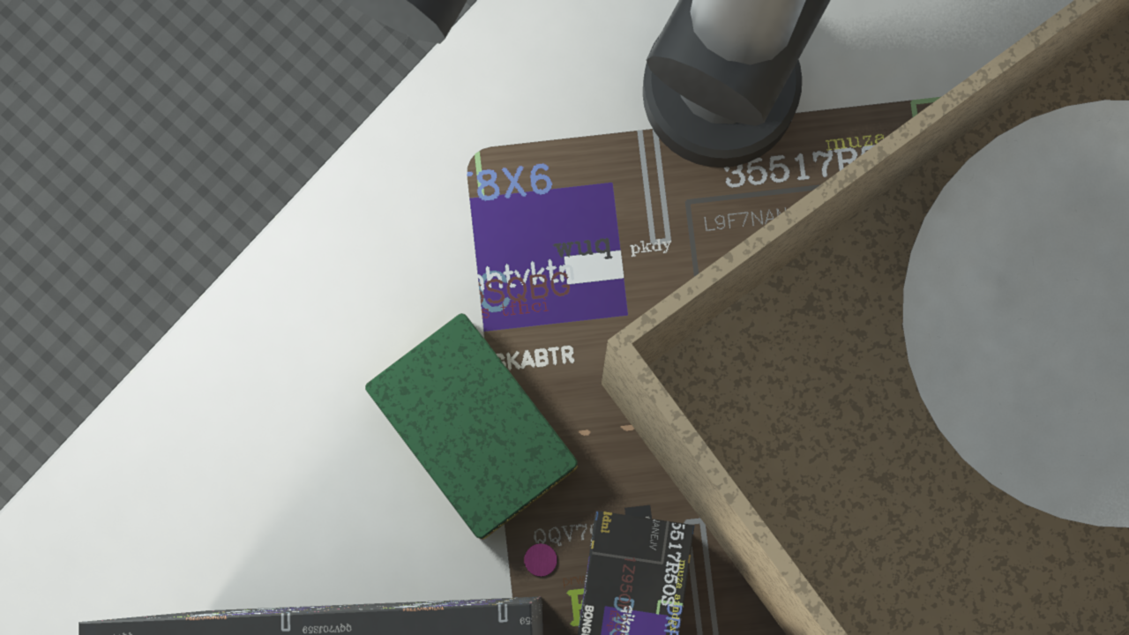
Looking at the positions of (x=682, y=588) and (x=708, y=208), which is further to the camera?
(x=708, y=208)

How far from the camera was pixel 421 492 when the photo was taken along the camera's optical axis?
1.177m

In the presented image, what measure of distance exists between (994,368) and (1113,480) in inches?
3.41

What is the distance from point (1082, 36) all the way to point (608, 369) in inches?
12.78

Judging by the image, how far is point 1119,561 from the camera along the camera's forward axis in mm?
1167

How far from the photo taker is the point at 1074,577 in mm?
1166

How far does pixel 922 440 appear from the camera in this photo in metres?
1.176

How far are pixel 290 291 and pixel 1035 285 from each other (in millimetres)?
428

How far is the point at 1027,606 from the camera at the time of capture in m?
1.164

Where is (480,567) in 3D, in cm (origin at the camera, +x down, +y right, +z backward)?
(14.5, -4.9, -117.1)

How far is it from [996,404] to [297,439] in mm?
400

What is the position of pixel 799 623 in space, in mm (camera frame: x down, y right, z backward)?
(158, 121, -1039)

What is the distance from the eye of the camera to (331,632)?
2.828ft

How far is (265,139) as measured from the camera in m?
1.982

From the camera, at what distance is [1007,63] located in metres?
0.982

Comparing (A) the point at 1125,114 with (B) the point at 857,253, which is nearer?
(A) the point at 1125,114
